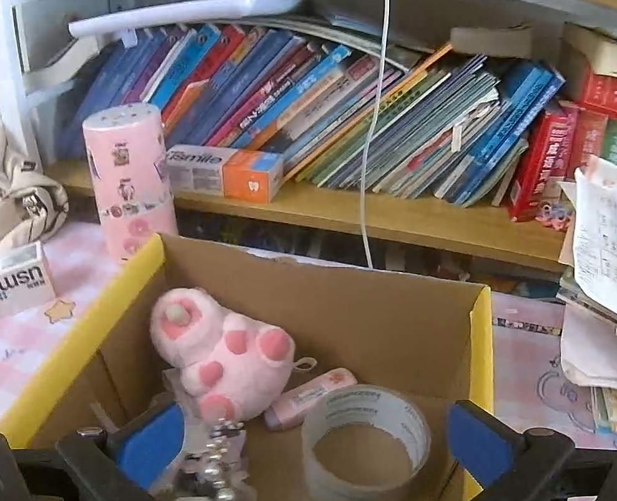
### dist the pink plush toy at 220,355 to the tape roll at 366,458 (mm)? No need to be exact. Just the number.
128

### If I'm looking through this camera, how far away is the cardboard box at 479,342 (mm)? No need to be exact. Just the number.
259

### So how far away from us is the pink cylinder at 132,180 in this picture (mm)? No need to be exact. Just the number.
439

### What distance separates the tape roll at 366,458 from the camera (mm)? No need to be exact. Just the number.
308

### what depth is the point at 448,216 at
(Unit: mm) No need to be exact. Just the number.
523

### Is the point at 330,266 farther from the camera than the point at 100,53?
no

